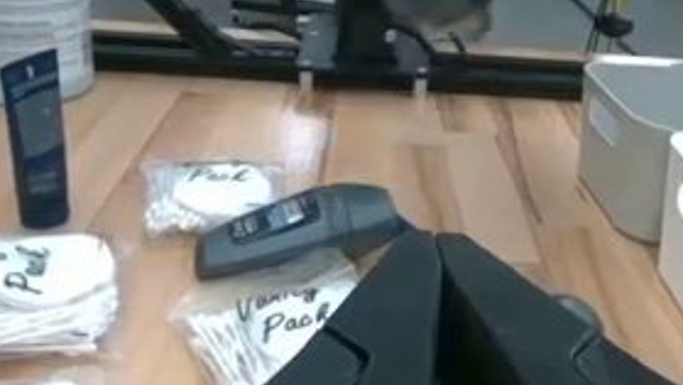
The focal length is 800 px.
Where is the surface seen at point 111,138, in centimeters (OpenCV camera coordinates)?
(-17.2, -4.1, 60.0)

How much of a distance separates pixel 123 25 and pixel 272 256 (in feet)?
1.505

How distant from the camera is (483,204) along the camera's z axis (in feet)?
1.762

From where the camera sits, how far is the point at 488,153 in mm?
619

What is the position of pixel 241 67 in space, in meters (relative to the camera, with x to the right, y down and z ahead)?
(-0.094, -0.118, 0.741)

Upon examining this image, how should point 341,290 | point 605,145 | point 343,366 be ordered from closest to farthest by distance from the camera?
1. point 343,366
2. point 341,290
3. point 605,145

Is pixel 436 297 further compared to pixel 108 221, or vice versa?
pixel 108 221

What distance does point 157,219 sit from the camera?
1.536ft

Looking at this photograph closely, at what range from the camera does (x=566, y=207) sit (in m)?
0.541

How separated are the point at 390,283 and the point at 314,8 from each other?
2.498 ft

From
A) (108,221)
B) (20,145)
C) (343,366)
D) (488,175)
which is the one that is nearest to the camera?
(343,366)

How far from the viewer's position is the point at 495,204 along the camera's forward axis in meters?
0.538

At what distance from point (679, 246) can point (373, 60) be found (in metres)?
0.388

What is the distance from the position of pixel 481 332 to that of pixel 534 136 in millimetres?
602

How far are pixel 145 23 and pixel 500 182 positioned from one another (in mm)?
428

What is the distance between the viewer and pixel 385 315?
0.078 metres

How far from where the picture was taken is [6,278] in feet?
1.244

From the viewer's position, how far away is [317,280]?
16.28 inches

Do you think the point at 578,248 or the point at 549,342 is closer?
the point at 549,342

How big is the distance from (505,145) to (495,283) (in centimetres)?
55.8

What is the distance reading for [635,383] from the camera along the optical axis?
6.6cm

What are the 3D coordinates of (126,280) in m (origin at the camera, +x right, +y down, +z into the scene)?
(-0.113, 0.046, 0.425)

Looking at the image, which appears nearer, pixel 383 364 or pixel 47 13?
pixel 383 364
